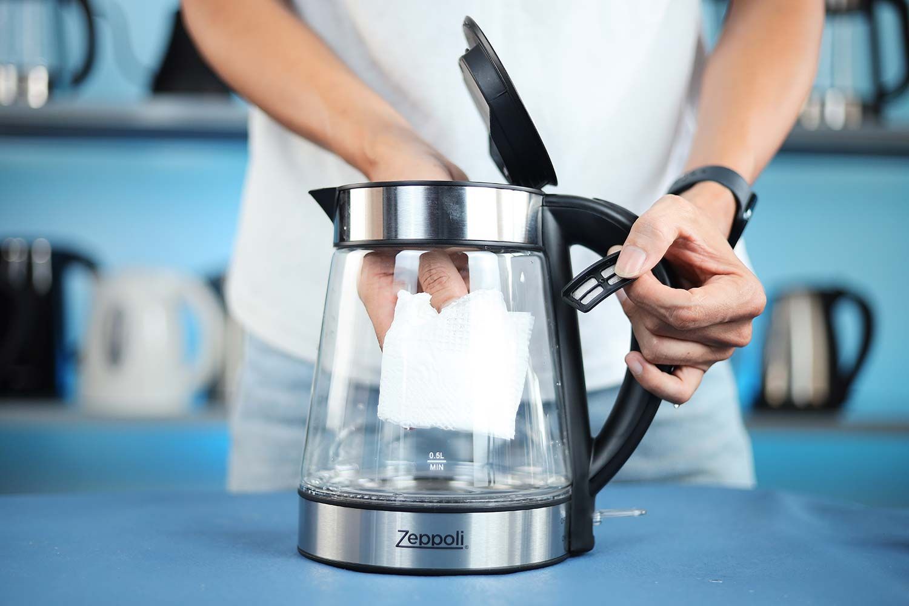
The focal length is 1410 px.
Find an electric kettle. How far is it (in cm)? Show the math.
Pixel: (462, 367)
Edge pixels: (430, 571), (480, 31)
Size in pixels = sqrt((480 - 430)**2 + (571 - 31)**2) = 542 px
True size ~ 33.3 cm
Depth = focal length * true size / size in pixels = 1410 * 33.3 / 542 = 86.6 cm
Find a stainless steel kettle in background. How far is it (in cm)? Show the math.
Pixel: (810, 351)
Edge pixels: (788, 409), (834, 288)
Size in pixels = sqrt((834 - 788)**2 + (409 - 288)**2) = 129 px
True size ~ 17.8 cm
Depth = focal length * true size / size in pixels = 1410 * 17.8 / 129 = 194.6 cm
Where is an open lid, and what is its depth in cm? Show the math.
Pixel: (503, 114)
Edge pixels: (463, 20), (536, 187)
Size in pixels = sqrt((536 - 463)**2 + (187 - 20)**2) = 182 px
True size ~ 11.2 cm
Depth = focal length * true size / size in pixels = 1410 * 11.2 / 182 = 86.8 cm
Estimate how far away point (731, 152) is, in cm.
112.9
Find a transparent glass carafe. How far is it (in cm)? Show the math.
Pixel: (436, 384)
Edge pixels: (416, 248), (454, 506)
Size in pixels = sqrt((454 - 416)**2 + (506 - 248)**2) = 261 px
True size ~ 16.2 cm
Depth = focal length * true size / size in pixels = 1410 * 16.2 / 261 = 87.5 cm
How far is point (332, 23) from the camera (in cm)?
121.4
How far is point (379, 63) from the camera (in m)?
1.193
